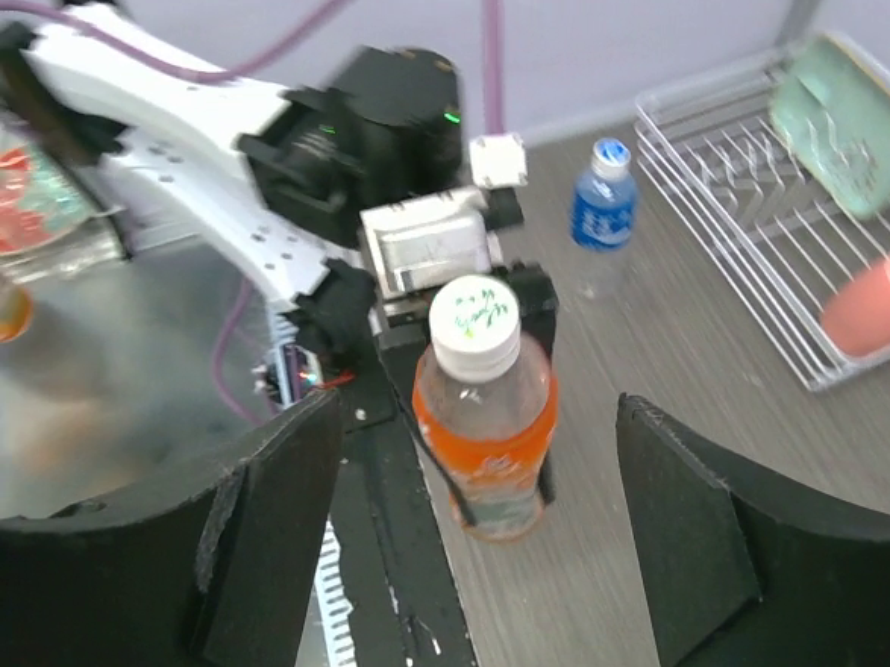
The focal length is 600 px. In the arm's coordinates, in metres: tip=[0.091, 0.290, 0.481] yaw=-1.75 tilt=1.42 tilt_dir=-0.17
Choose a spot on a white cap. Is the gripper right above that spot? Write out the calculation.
White cap: pixel (473, 316)
Going straight down, the gripper lands at: (513, 612)
Offset right in the picture ~ -0.003 m
Offset up in the picture ~ 0.040 m
Picture right, in the arm's axes = (cos(yaw), sin(yaw)) = (cos(-1.75), sin(-1.75)) = (-0.178, -0.984)
Picture up, in the arm's axes = (-sin(yaw), cos(yaw)) = (0.984, -0.178)
Move = offset right * picture right + offset up * picture up = -0.003 * (-0.178, -0.984) + 0.040 * (0.984, -0.178) = (0.040, -0.004) m
Goal = tip + move = (0.091, 0.290) + (0.040, -0.004) = (0.131, 0.286) m
Distance to move = sqrt(0.040**2 + (-0.004)**2) = 0.040 m
Lined up (within 0.02 m)? 0.040 >= 0.02, so no
